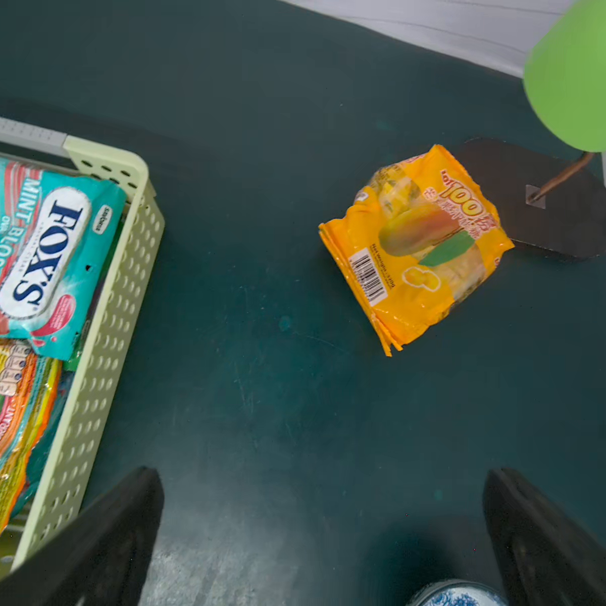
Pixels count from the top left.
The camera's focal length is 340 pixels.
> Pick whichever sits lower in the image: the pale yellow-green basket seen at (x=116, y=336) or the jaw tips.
the jaw tips
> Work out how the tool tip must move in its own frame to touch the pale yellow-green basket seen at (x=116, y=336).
left 16.3 cm, down 6.1 cm, forward 16.7 cm
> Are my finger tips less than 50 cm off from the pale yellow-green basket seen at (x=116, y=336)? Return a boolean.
true
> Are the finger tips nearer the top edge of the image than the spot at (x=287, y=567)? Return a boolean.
true
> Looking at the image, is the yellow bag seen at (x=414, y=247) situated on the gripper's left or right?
right
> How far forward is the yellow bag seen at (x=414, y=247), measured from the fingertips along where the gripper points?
25.7 cm
